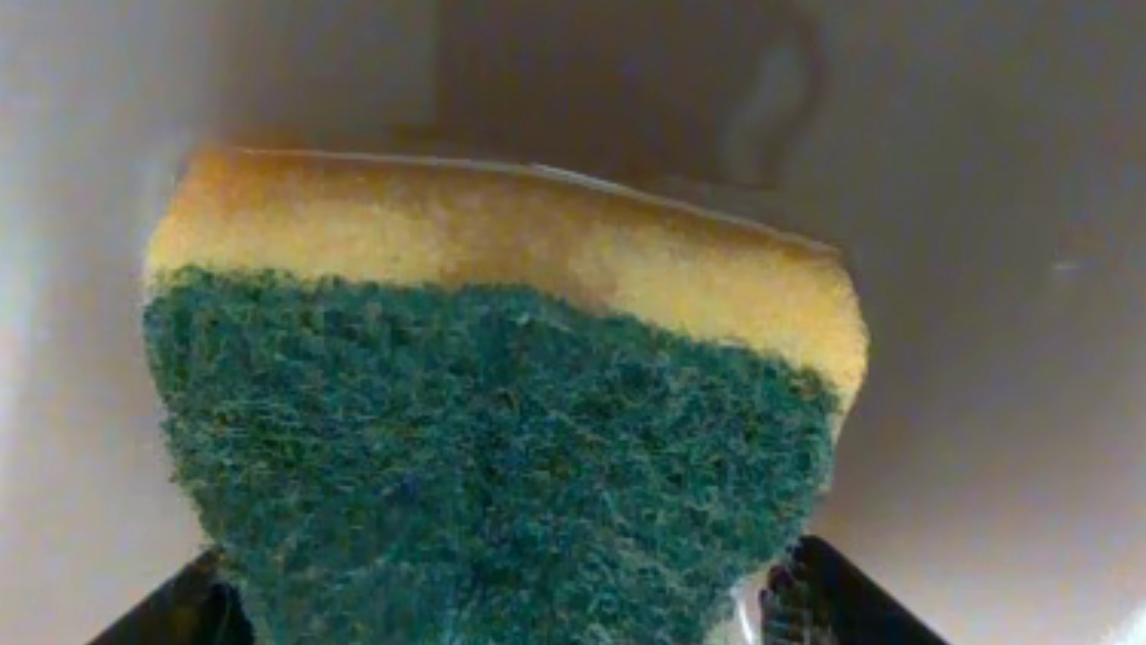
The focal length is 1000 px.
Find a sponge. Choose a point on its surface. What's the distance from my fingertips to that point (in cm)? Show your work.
Where the fingertips would meet: pixel (515, 585), depth ≈ 9.5 cm
Sponge: pixel (508, 371), depth ≈ 6.5 cm
Forward = object depth - fingertip depth = 6.5 - 9.5 = -3.0 cm
Right of the fingertips ≈ 0.0 cm
Down from the fingertips ≈ -2.5 cm
Total distance = √(forward² + right² + down²) = √((-3.0)² + 0.0² + (-2.5)²) = 3.9 cm
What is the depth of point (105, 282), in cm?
9.3
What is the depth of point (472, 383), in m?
0.066
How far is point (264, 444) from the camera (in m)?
0.068
